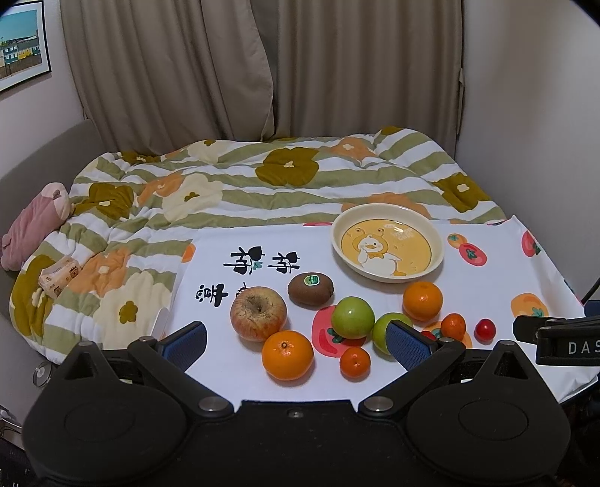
The red apple at column 259, row 311 is roughly 7.2 cm across.
For the kiwi, the width is 6.6 cm.
The distance between the lens and the kiwi is 38.8 cm.
A straight line from the kiwi at column 309, row 288 to the flowered quilt at column 140, row 208 would be 92.5 cm long.
In this image, the depth of the red apple at column 259, row 311 is roughly 34.0 cm.
